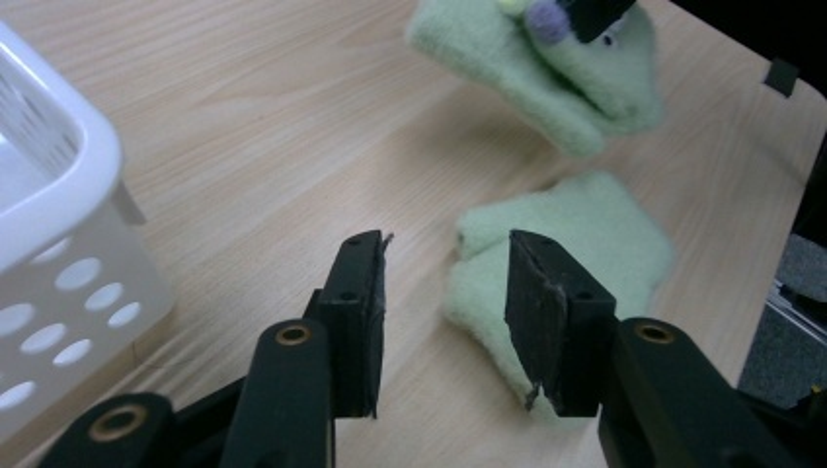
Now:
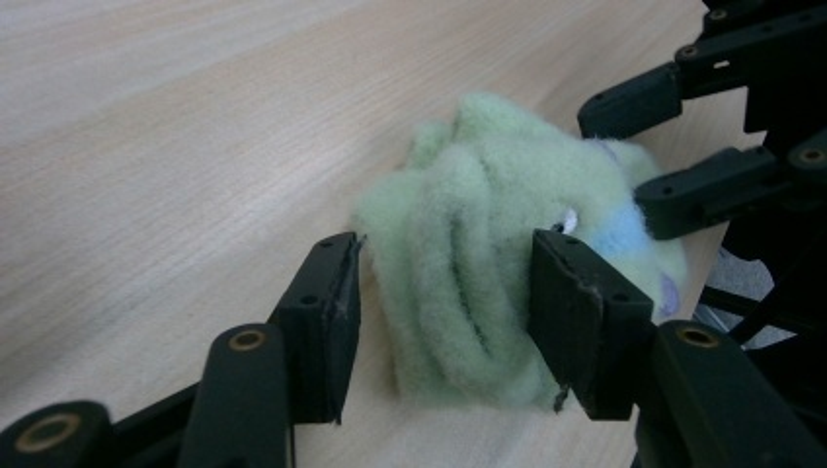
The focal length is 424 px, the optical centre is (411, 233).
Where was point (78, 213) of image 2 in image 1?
[257, 290]
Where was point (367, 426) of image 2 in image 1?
[465, 428]
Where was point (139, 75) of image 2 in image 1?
[281, 194]
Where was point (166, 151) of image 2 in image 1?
[303, 242]
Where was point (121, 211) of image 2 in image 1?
[281, 286]
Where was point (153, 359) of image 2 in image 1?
hidden
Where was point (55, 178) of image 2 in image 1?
[242, 269]
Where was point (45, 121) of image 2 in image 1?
[232, 234]
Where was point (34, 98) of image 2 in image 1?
[225, 221]
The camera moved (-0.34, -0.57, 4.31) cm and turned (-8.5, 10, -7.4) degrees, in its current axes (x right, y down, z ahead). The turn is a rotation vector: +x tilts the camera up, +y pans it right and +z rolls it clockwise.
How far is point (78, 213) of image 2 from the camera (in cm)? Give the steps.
Same point in image 1: (257, 290)
Lens distortion: small
Corrected for the turn = (257, 290) rotated by (8.5, -10, 7.4) degrees = (165, 202)
Disparity in x = 165 - 78 = 87 px
Pixels from centre = 165 - 411 = -246 px
Depth = (focal length * move right - pixels from centre * move ahead) / disparity = (424 * (-0.34) - (-246) * 4.31) / 87 = (-144.16 - (-1060.26)) / 87 = 916.1 / 87 = 10.5 cm
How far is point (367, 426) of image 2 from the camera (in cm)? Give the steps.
Same point in image 1: (465, 428)
Lens distortion: small
Corrected for the turn = (465, 428) rotated by (8.5, -10, 7.4) degrees = (370, 356)
Disparity in y = 356 - 426 = -70 px
Pixels from centre = 356 - 233 = 123 px
Depth = (focal length * move down - pixels from centre * move ahead) / disparity = (424 * (-0.57) - 123 * 4.31) / (-70) = (-241.68 - 530.13) / (-70) = -771.81 / (-70) = 11.0 cm
